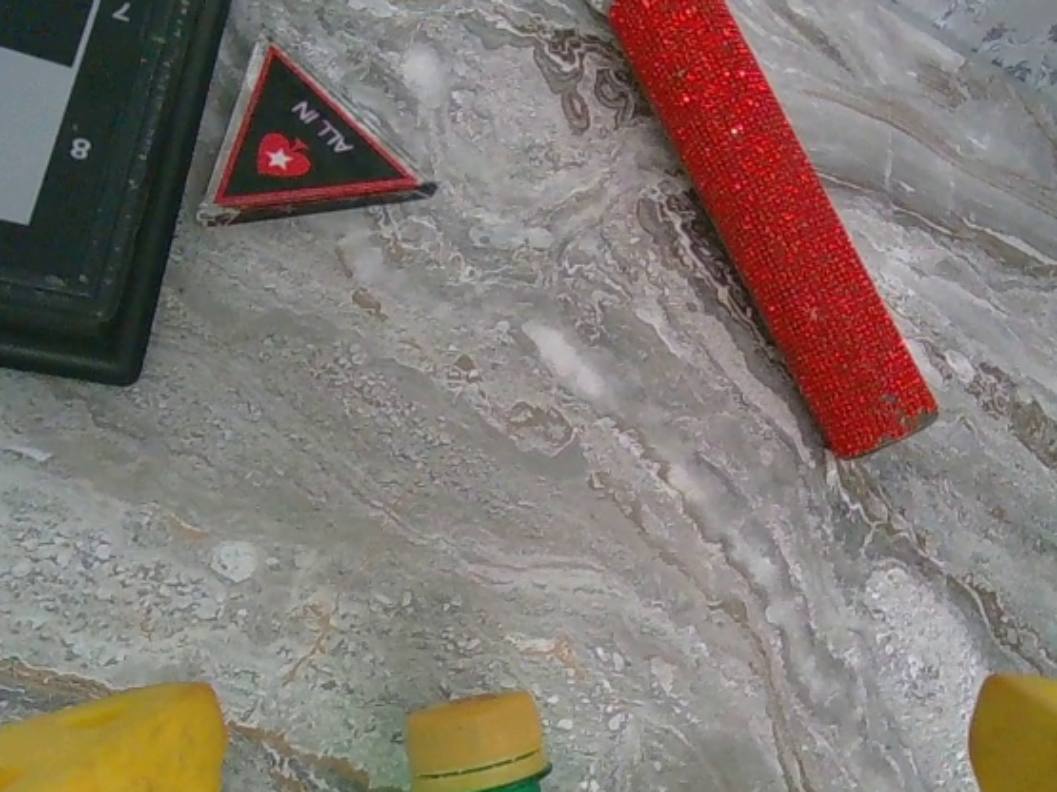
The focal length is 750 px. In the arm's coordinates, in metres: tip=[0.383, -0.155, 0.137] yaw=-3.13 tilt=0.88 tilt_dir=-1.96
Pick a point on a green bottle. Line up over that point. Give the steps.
Green bottle: pixel (478, 762)
Where the gripper would land: (436, 717)
Offset right in the image ≈ 0.008 m
Offset up in the image ≈ -0.009 m
Image right, in the arm's axes = (cos(yaw), sin(yaw)) = (cos(-3.13), sin(-3.13)) = (-1.000, -0.012)
Image up, in the arm's axes = (-sin(yaw), cos(yaw)) = (0.012, -1.000)
Move = offset right * image right + offset up * image up = 0.008 * (-1.000, -0.012) + (-0.009) * (0.012, -1.000) = (-0.008, 0.009) m
New position = tip + move = (0.383, -0.155) + (-0.008, 0.009) = (0.375, -0.146) m
Distance to move = sqrt((-0.008)^2 + 0.009^2) = 0.012 m
Lined up before the move (within 0.02 m)? 0.012 < 0.02, so yes
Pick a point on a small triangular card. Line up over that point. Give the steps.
Small triangular card: pixel (299, 155)
Where the gripper would land: (436, 717)
Offset right in the image ≈ -0.045 m
Offset up in the image ≈ 0.155 m
Image right, in the arm's axes = (cos(yaw), sin(yaw)) = (cos(-3.13), sin(-3.13)) = (-1.000, -0.012)
Image up, in the arm's axes = (-sin(yaw), cos(yaw)) = (0.012, -1.000)
Move = offset right * image right + offset up * image up = -0.045 * (-1.000, -0.012) + 0.155 * (0.012, -1.000) = (0.047, -0.154) m
New position = tip + move = (0.383, -0.155) + (0.047, -0.154) = (0.430, -0.309) m
Distance to move = sqrt(0.047^2 + (-0.154)^2) = 0.161 m
Lined up before the move (within 0.02 m)? 0.161 >= 0.02, so no
